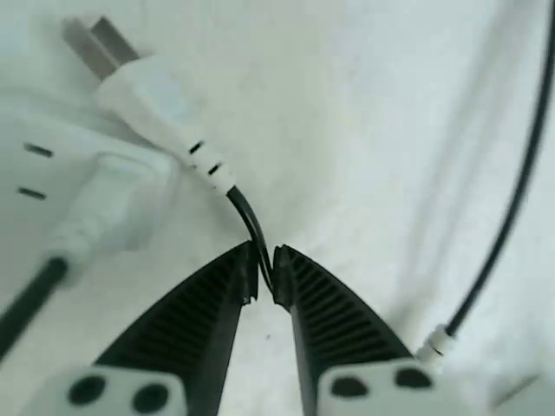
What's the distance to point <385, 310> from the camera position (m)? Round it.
0.15 m
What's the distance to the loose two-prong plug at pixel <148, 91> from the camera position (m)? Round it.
0.12 m
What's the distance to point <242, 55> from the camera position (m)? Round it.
0.12 m
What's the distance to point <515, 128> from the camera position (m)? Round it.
0.13 m
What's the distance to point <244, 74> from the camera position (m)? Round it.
0.12 m
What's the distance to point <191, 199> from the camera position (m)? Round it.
0.13 m
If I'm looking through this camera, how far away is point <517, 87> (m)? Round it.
0.13 m
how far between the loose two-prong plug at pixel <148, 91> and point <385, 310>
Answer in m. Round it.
0.11 m
